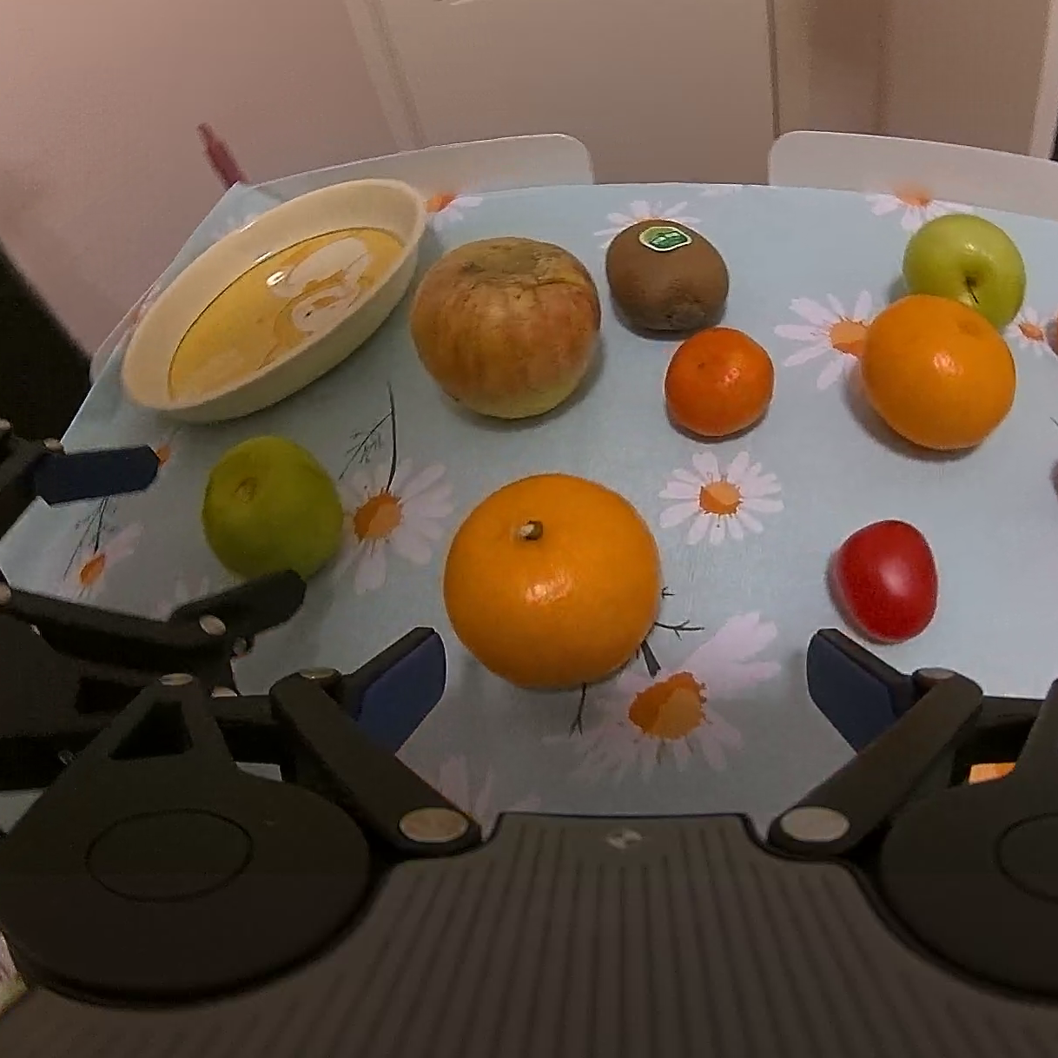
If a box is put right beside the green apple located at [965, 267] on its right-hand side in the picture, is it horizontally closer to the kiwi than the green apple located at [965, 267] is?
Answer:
No.
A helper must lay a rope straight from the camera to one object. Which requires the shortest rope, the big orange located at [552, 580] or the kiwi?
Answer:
The big orange.
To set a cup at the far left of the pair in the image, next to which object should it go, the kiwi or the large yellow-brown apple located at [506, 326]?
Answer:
The large yellow-brown apple.
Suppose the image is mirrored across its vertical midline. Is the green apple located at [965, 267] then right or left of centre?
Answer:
Left.
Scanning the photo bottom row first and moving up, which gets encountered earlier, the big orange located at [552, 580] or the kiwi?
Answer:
The big orange.
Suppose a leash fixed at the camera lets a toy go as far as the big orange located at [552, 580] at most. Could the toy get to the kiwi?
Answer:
No.
